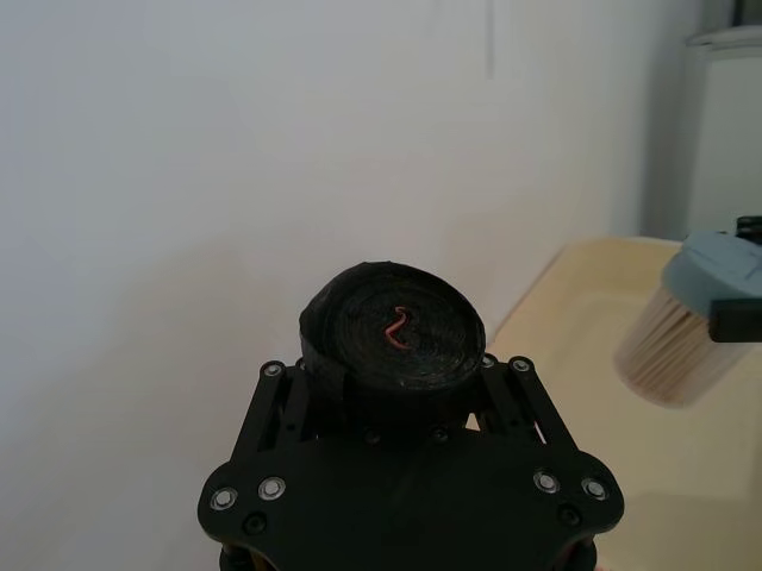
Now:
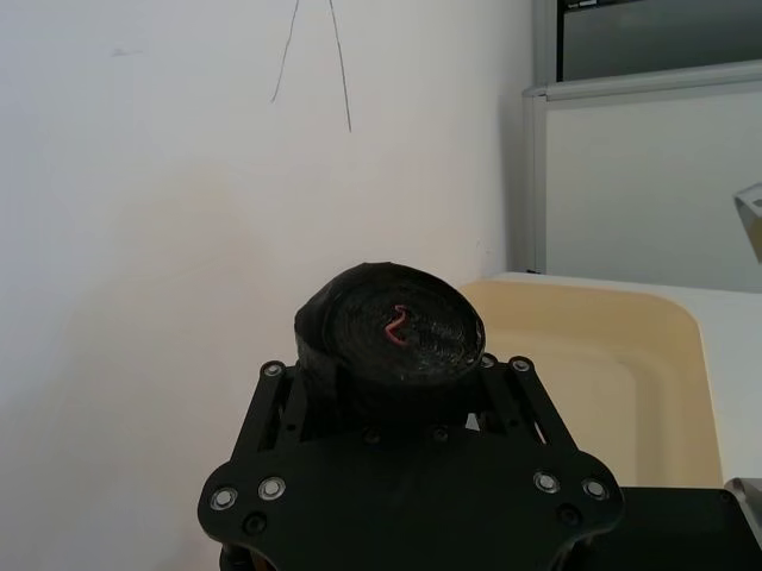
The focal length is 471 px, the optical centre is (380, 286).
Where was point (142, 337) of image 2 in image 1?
[301, 243]
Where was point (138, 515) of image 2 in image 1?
hidden
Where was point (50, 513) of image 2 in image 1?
[235, 362]
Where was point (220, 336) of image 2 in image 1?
[359, 253]
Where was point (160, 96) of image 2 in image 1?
[328, 42]
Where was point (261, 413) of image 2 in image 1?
on the gripper
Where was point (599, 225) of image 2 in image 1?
[761, 194]
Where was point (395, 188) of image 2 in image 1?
[526, 139]
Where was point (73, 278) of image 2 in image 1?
[258, 188]
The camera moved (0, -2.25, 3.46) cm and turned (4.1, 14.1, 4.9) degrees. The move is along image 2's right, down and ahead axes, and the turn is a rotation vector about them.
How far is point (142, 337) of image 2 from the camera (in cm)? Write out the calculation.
Match in image 1: (301, 243)
Lens distortion: small
With the camera's turn undone = (301, 243) rotated by (-4.1, -14.1, -4.9) degrees = (172, 288)
Disparity in y = 288 - 337 = -49 px
Pixels from centre = 288 - 286 = 2 px
Depth = (focal length · move down - pixels from centre · move ahead) / disparity = (471 · (-2.25) - 2 · 3.46) / (-49) = (-1059.75 - 6.92) / (-49) = -1066.67 / (-49) = 21.8 cm
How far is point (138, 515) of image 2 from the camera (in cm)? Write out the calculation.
Match in image 1: hidden, so can't triangulate
Estimated depth ≈ 21.3 cm
